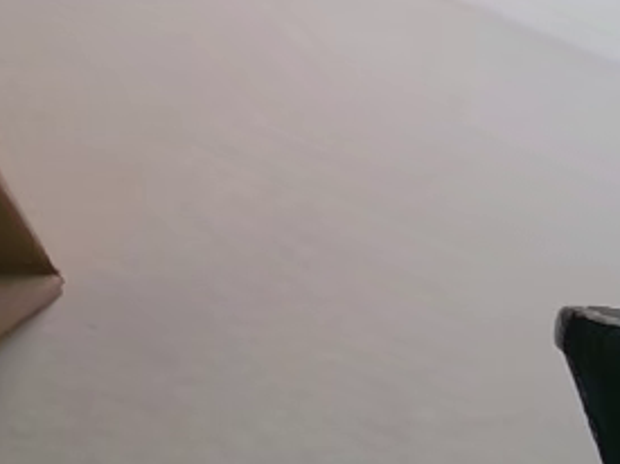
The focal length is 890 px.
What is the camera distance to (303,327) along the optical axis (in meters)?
0.21

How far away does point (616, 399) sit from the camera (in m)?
0.10

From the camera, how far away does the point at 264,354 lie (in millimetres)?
204

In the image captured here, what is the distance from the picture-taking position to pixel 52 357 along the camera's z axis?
0.19 meters

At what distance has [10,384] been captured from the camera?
0.618 feet

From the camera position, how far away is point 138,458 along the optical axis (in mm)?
183

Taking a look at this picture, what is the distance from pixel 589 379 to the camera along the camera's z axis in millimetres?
103

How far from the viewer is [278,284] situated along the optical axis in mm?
217
